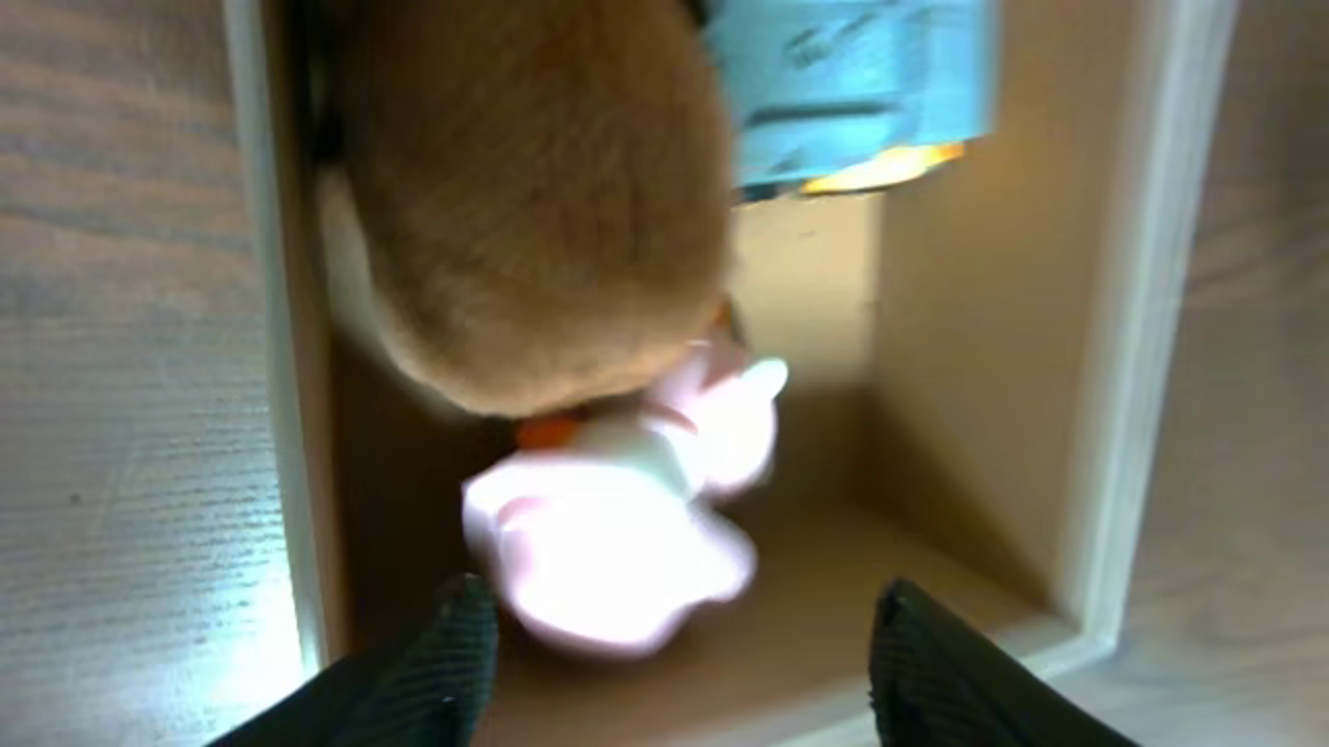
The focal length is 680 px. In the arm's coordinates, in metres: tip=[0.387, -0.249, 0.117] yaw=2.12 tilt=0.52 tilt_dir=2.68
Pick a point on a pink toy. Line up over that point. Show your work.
Pink toy: pixel (621, 517)
Spot straight below the gripper: (548, 483)
Offset right in the picture ≈ 0.015 m
Offset up in the picture ≈ -0.009 m
Picture right, in the arm's axes = (cos(yaw), sin(yaw)) = (cos(2.12), sin(2.12)) = (-0.522, 0.853)
Picture up, in the arm's axes = (-sin(yaw), cos(yaw)) = (-0.853, -0.522)
Move = offset right × picture right + offset up × picture up = 0.015 × (-0.522, 0.853) + (-0.009) × (-0.853, -0.522) = (0.000, 0.017) m
Goal = tip + move = (0.387, -0.249) + (0.000, 0.017) = (0.387, -0.232) m
Length of the move = √(0.000² + 0.017²) = 0.017 m
Lined up already (within 0.02 m)? 0.017 < 0.02, so yes
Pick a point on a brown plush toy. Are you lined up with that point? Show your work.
Brown plush toy: pixel (543, 208)
Spot straight below the gripper: (548, 483)
Offset right in the picture ≈ -0.005 m
Offset up in the picture ≈ 0.057 m
Picture right, in the arm's axes = (cos(yaw), sin(yaw)) = (cos(2.12), sin(2.12)) = (-0.522, 0.853)
Picture up, in the arm's axes = (-sin(yaw), cos(yaw)) = (-0.853, -0.522)
Move = offset right × picture right + offset up × picture up = -0.005 × (-0.522, 0.853) + 0.057 × (-0.853, -0.522) = (-0.046, -0.034) m
Goal = tip + move = (0.387, -0.249) + (-0.046, -0.034) = (0.341, -0.283) m
Length of the move = √((-0.046)² + (-0.034)²) = 0.057 m
Lined up (within 0.02 m)? 0.057 ≥ 0.02, so no
